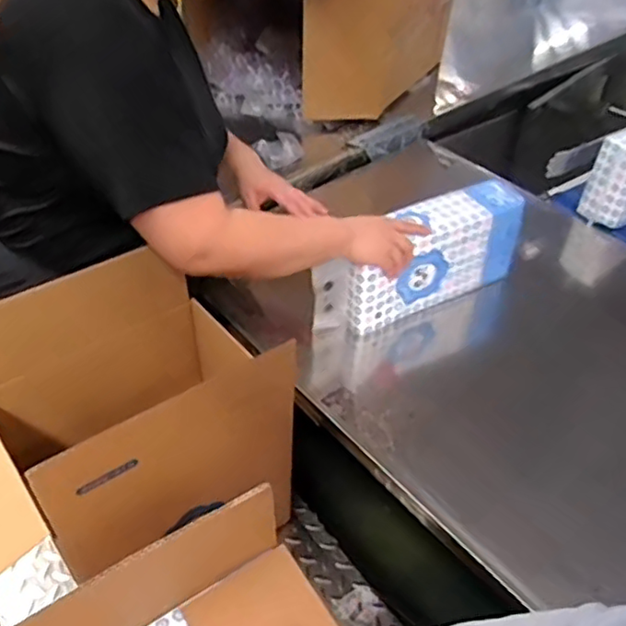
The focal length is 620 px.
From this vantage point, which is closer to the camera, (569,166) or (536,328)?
(569,166)

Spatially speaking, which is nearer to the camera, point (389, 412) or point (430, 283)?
point (389, 412)

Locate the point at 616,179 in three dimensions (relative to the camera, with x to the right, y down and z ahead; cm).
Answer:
(60.1, -26.3, 124.6)

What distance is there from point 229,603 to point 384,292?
52.9cm

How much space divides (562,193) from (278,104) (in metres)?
0.686

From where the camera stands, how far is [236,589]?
0.655 metres

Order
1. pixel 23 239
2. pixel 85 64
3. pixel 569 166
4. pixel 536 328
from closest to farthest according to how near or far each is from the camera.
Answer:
pixel 85 64
pixel 23 239
pixel 569 166
pixel 536 328

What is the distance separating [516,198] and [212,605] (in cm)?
79.4

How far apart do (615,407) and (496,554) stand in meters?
0.806

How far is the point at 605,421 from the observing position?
56.84 inches

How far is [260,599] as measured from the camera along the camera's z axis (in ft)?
2.127

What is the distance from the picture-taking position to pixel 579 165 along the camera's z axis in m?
1.283

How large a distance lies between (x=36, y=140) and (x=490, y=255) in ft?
2.428

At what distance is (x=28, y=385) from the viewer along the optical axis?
91.8 cm

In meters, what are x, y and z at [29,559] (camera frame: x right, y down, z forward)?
(-0.461, 0.401, 0.997)

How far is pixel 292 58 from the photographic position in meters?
1.399

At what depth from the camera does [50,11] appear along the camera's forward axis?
577 millimetres

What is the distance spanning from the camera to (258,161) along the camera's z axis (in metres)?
1.039

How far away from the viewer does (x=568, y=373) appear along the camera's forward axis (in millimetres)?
1435

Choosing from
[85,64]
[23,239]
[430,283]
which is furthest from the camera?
[430,283]

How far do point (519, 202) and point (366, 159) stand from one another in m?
0.458

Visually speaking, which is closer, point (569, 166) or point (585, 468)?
point (569, 166)

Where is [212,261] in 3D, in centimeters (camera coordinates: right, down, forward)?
(-12.9, -6.5, 79.5)
